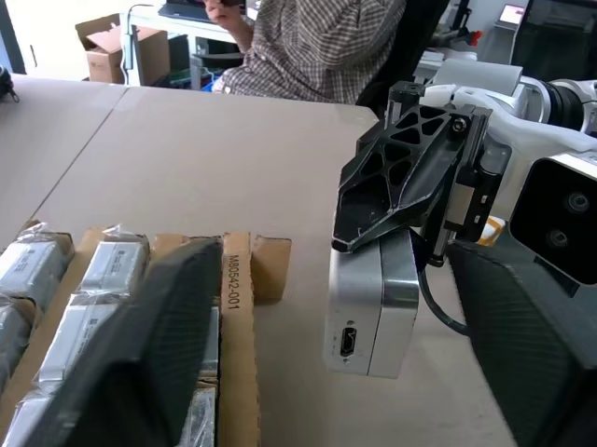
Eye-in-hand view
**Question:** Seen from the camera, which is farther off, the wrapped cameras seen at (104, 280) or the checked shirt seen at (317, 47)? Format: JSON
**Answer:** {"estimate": "checked shirt"}

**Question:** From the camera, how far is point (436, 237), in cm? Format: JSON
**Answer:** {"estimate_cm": 14.6}

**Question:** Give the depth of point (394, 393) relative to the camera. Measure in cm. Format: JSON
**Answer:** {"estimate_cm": 21.1}

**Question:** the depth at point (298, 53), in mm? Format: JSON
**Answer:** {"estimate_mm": 851}

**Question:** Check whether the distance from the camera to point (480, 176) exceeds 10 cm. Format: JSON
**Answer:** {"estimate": true}

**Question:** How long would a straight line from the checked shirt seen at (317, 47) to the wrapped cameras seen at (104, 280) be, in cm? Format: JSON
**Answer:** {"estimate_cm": 76.8}

